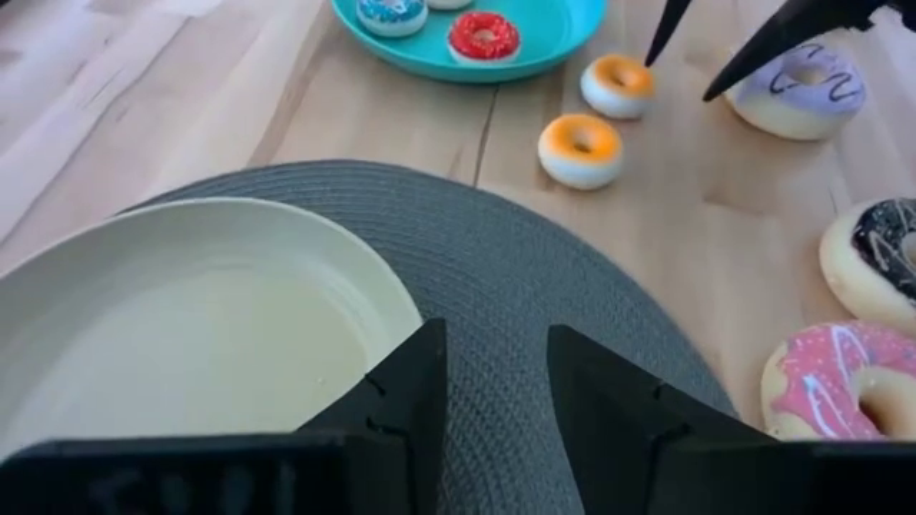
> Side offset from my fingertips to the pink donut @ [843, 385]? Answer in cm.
14.9 centimetres to the right to line up with the pink donut @ [843, 385].
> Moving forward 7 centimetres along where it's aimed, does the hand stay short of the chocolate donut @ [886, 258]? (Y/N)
Y.
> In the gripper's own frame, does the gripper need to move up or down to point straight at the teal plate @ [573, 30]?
In gripper coordinates, the vertical direction toward the teal plate @ [573, 30] is up.
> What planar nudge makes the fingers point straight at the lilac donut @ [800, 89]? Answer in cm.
Go 20.6 centimetres to the right and 5.9 centimetres up.
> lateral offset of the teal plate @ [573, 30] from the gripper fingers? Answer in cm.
7.4 centimetres to the right.
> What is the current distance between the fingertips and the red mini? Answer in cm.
I'd put it at 27.5 centimetres.
